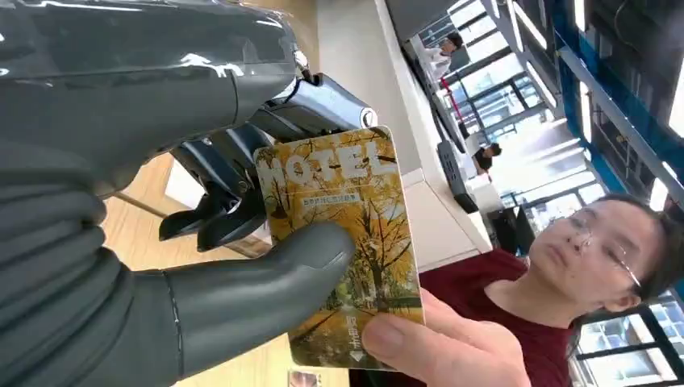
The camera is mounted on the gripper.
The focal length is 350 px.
A straight line from the surface at column 464, row 199 to the surface at column 425, row 239 would be 10.2 cm long.
Judging by eye, the surface at column 464, row 199 is 38.2 cm from the camera.
From where the picture was taken, the surface at column 425, row 239 is about 46.4 cm away.
